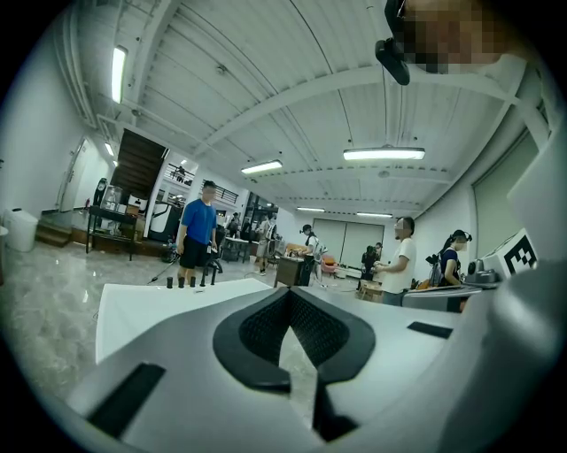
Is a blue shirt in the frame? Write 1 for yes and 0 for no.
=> 1
